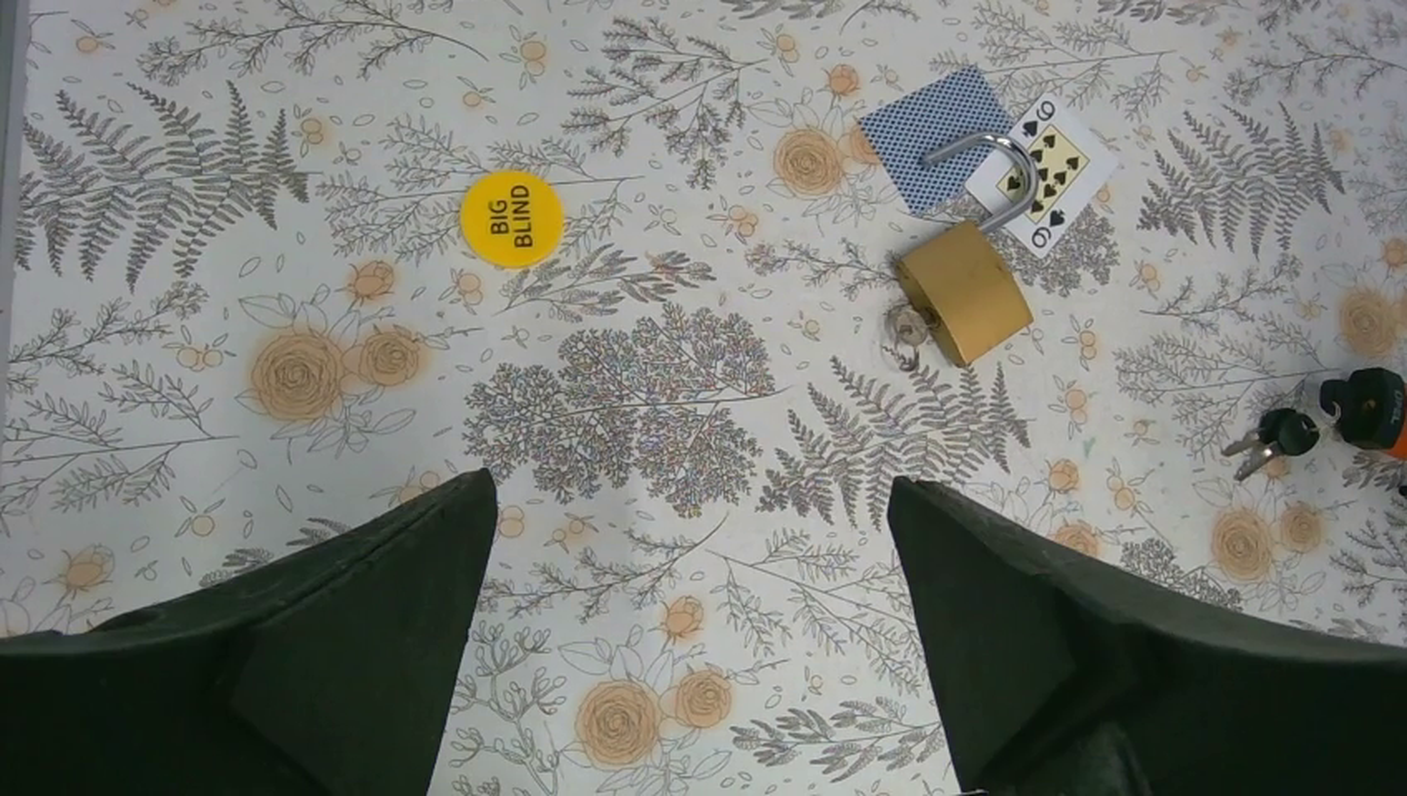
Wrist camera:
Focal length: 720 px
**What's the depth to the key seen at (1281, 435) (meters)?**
0.404

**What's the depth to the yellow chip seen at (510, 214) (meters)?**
0.355

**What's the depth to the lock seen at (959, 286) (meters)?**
0.375

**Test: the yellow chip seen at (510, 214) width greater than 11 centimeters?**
no

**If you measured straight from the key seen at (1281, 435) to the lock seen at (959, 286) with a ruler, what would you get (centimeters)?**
21.4

